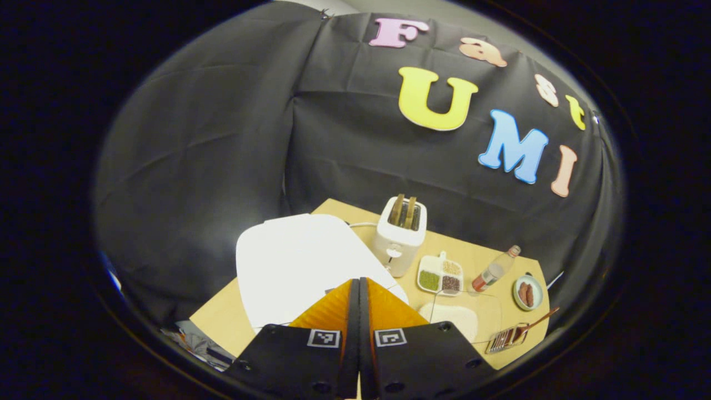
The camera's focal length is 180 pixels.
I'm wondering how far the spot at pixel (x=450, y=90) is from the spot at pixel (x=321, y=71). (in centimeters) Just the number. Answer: 60.7
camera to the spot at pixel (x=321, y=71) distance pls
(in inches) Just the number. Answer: 24.6
